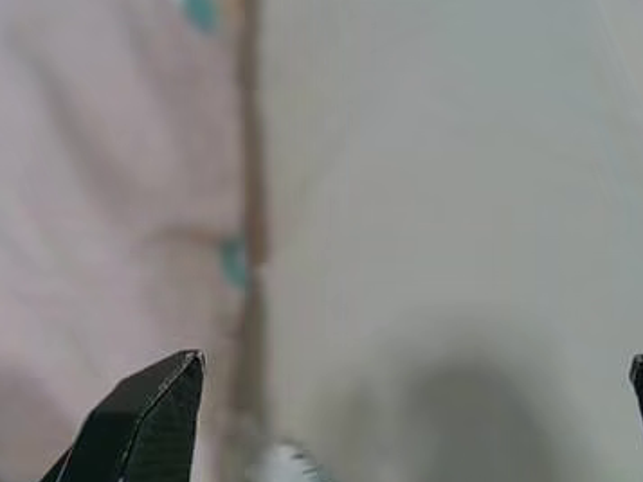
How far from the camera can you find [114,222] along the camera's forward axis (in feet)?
0.839

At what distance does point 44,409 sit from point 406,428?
12.8 centimetres

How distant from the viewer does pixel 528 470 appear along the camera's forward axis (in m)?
0.246

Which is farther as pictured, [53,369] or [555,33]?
[555,33]

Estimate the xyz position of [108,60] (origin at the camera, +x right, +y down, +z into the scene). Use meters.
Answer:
(-0.079, -0.067, 0.278)

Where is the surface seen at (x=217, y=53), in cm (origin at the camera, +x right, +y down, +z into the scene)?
(-5.3, -9.5, 37.9)

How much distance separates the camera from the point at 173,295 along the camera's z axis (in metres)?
0.278

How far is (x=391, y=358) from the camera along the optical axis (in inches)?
11.39

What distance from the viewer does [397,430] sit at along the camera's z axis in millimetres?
272

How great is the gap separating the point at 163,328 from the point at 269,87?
17.6 cm

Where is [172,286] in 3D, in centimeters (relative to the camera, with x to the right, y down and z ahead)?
(-5.6, 1.8, 27.8)

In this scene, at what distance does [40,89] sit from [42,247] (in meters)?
0.056

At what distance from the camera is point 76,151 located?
25.1cm

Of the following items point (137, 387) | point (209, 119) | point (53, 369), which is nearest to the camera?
point (137, 387)

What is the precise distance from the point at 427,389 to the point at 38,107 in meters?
0.170

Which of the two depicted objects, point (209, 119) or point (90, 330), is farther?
point (209, 119)

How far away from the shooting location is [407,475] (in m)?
0.261

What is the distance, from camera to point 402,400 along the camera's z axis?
0.911ft

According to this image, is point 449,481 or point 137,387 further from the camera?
point 449,481

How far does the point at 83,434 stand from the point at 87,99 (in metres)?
0.194

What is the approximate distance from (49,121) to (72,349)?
0.253ft

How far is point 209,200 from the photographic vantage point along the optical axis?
330 millimetres

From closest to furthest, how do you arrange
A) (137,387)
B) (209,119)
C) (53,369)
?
(137,387), (53,369), (209,119)
